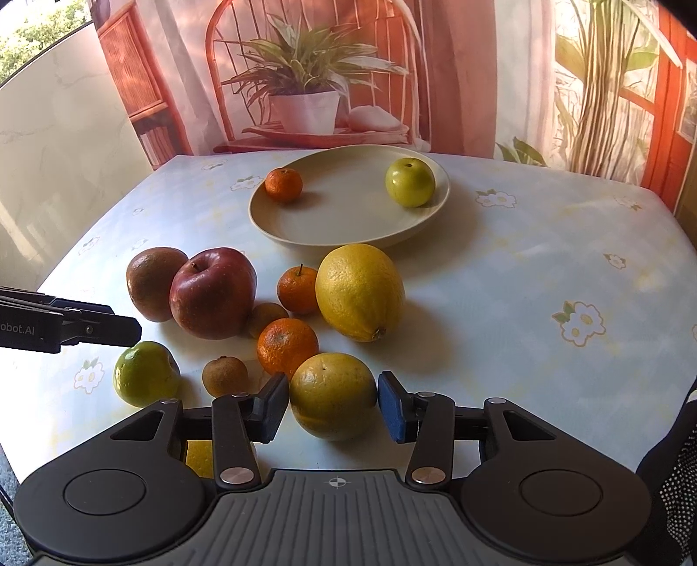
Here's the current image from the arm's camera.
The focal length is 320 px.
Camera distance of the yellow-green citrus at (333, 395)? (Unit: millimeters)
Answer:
128 millimeters
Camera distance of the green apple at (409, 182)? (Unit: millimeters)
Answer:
268 millimeters
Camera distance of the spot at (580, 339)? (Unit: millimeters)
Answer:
176 millimeters
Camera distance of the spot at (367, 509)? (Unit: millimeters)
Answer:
50 millimeters
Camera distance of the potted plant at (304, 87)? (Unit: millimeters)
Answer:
471 millimeters
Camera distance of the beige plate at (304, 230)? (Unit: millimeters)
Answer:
298 millimeters
